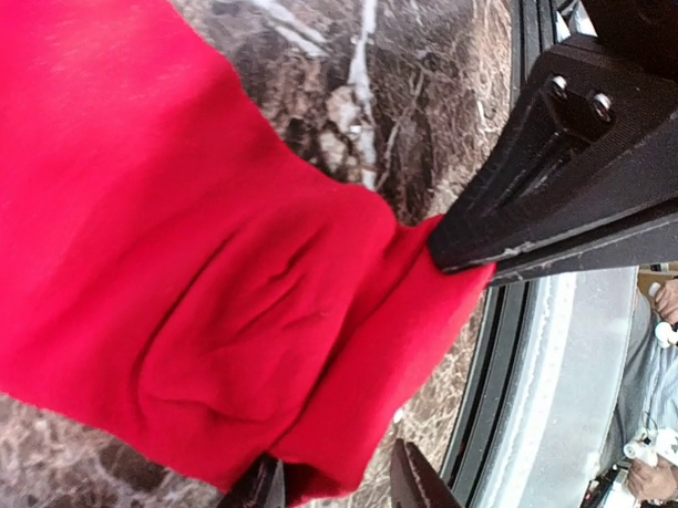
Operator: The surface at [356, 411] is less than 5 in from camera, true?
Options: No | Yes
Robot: Yes
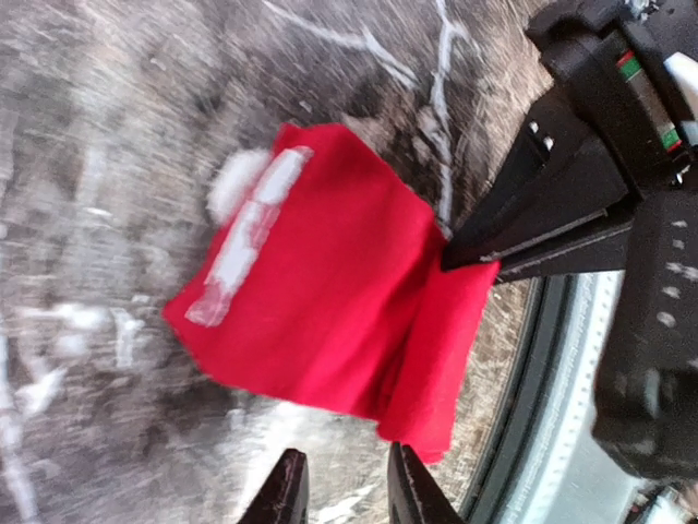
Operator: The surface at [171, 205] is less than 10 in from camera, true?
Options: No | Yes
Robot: Yes
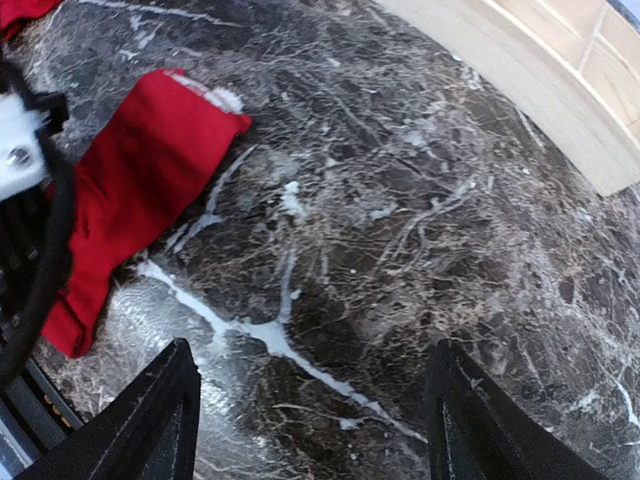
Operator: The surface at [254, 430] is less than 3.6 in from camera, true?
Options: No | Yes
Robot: No
